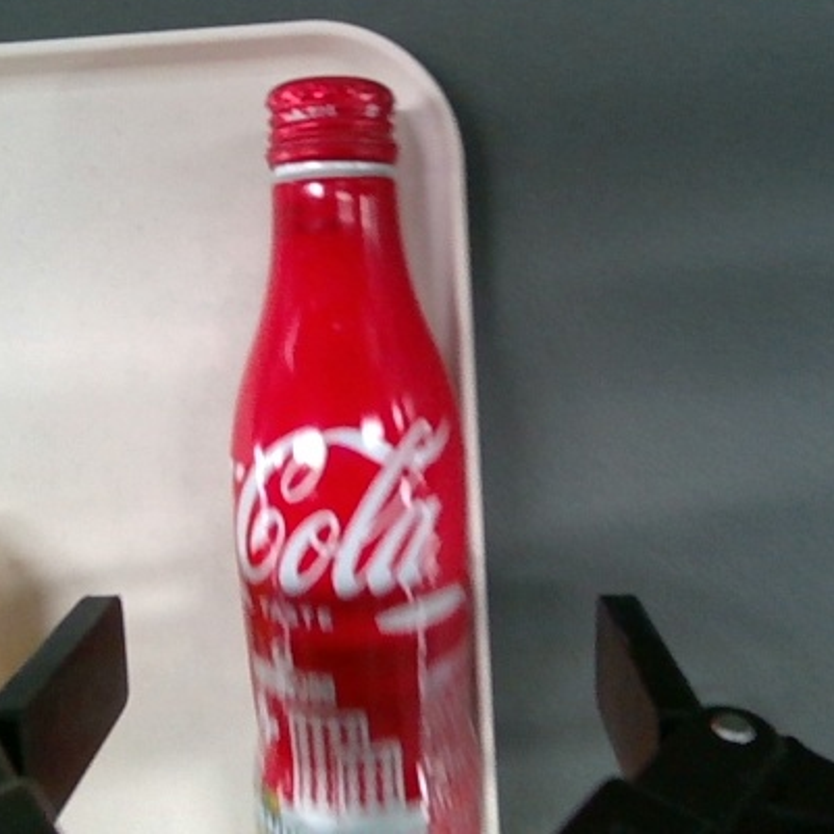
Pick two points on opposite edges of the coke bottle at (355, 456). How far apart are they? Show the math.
Real size ≈ 5.0 cm
Edges: (233, 463), (464, 451)
Size in pixels = √((464 - 233)² + (463 - 451)²) = 231 px
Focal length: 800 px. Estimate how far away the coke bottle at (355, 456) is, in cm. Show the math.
Depth = focal length · real size / size in pixels = 800 · 5.0 / 231 = 17.3 cm
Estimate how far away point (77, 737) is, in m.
0.120
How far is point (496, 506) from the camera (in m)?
0.214
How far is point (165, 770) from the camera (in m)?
0.218
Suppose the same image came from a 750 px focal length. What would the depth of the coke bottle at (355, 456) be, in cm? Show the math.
Depth = focal length · real size / size in pixels = 750 · 5.0 / 231 = 16.2 cm
